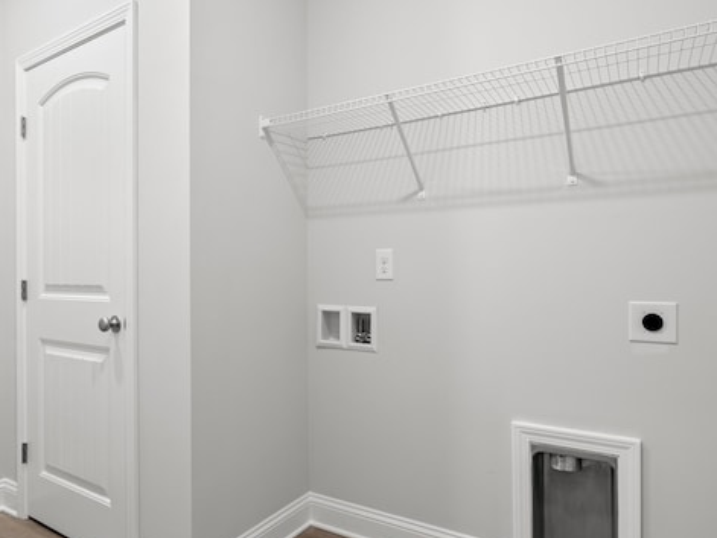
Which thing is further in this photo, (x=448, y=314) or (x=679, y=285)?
(x=448, y=314)

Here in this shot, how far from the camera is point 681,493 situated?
147 centimetres

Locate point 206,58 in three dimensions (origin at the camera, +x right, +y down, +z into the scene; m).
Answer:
(-0.52, -0.71, 1.61)

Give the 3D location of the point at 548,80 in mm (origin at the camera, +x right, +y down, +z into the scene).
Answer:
(616, -615, 1625)

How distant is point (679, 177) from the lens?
1.47 meters

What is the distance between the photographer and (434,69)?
182 cm

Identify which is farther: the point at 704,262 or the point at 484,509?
the point at 484,509

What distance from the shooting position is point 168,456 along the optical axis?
158cm

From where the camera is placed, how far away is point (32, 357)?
2.03 metres

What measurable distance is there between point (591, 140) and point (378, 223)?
779 millimetres

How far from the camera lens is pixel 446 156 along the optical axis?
5.92ft

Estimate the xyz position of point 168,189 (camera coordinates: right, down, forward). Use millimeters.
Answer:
(-642, -266, 1584)

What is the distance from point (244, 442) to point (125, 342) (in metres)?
0.57

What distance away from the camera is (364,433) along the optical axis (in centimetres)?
197

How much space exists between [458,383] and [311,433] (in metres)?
0.72

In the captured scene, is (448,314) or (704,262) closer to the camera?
(704,262)

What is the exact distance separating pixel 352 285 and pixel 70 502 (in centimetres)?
144

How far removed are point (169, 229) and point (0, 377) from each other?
1362 millimetres

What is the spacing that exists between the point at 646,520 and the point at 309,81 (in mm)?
2008

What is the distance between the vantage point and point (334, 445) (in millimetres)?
2042

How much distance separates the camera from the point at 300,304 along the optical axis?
2066 millimetres
